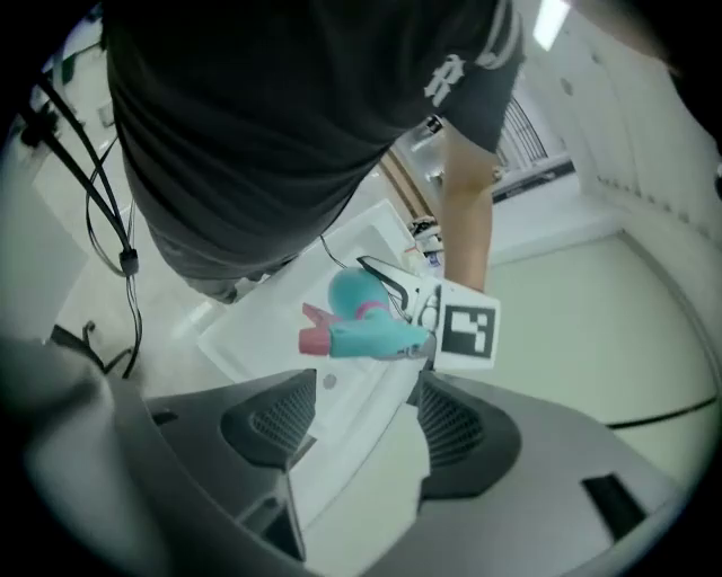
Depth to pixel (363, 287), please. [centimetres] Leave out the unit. 20.8
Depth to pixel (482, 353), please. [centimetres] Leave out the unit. 14.5
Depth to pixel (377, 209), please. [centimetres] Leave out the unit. 85.7
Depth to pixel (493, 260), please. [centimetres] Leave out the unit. 188.5
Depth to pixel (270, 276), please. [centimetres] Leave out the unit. 46.8
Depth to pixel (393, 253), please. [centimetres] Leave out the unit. 91.4
